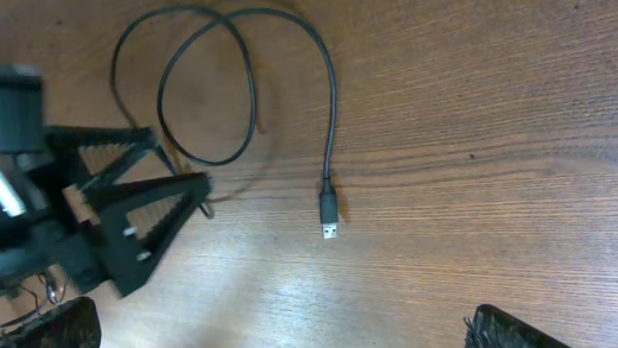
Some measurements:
I want to know how far the surface at [215, 154] is from the camera. (in mm) Leave out the unit.
=> 367
please estimate depth for the surface at [519, 292]
(in mm) Leave out the unit.
=> 272
For the surface at [396, 97] and the surface at [320, 335], whose distance to the camera is larger?
=> surface at [320, 335]
Which is nearest the camera out of the surface at [452, 334] and the surface at [565, 303]?
=> surface at [565, 303]
Can you estimate how far the surface at [396, 97] is from the surface at [519, 292]? (in mm) Leave out the unit.
=> 160
From where this photo was taken, how far away is the surface at [304, 16]? (in mm) Leave out the unit.
=> 273
How far is the surface at [304, 16] to the surface at [452, 334]? (in mm) Leave out the unit.
=> 270
